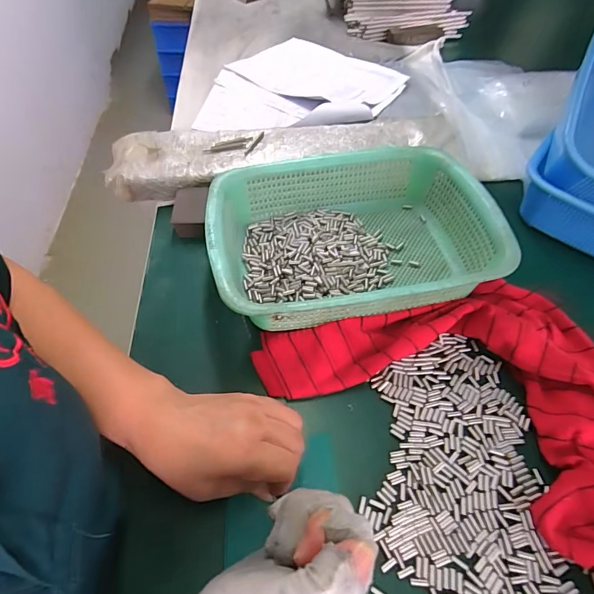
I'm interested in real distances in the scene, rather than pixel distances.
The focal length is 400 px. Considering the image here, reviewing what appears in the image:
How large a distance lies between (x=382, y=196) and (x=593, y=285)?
0.294m

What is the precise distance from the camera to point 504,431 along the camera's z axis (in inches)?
14.23

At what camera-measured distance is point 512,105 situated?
66.8 cm

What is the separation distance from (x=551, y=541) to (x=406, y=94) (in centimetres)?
71.5

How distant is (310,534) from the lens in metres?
0.215

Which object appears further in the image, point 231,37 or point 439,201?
point 231,37

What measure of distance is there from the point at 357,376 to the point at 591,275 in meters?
0.362

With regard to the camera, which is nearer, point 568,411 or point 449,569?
point 449,569

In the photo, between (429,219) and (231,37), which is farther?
(231,37)

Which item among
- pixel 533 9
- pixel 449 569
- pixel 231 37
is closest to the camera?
pixel 449 569

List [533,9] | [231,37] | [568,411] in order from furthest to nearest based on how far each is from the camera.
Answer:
[533,9]
[231,37]
[568,411]

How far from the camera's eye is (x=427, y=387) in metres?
0.386

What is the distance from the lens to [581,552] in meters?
0.292

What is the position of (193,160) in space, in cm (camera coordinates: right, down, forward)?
(-13.8, -18.3, 53.2)

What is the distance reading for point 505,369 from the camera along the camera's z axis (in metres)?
0.399

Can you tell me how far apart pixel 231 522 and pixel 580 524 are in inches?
10.52

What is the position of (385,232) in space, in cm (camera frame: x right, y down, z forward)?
(11.2, -8.2, 50.3)

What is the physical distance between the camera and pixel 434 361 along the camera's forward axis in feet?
1.321

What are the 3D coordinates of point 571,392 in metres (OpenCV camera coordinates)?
(0.247, 0.086, 0.357)

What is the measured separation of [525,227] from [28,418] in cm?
59.2

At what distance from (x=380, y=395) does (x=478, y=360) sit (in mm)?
111

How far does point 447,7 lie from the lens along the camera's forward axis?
940 millimetres

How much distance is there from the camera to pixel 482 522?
316 mm
